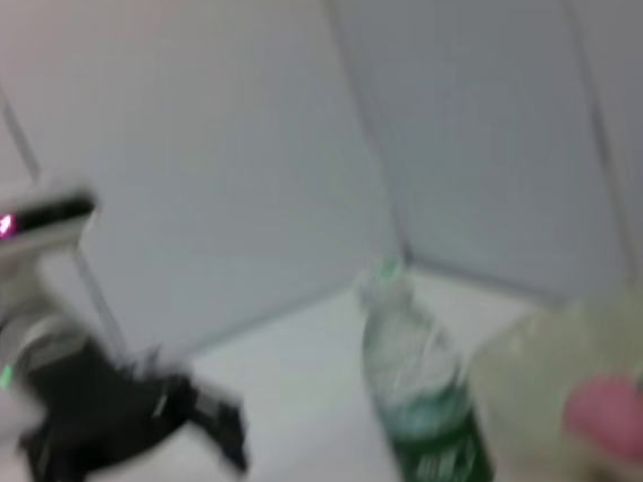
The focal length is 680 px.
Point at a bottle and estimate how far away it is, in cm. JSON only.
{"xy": [414, 374], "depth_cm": 39.0}
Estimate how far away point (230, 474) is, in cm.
57.7
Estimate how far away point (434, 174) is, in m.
0.796
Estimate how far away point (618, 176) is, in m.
0.545
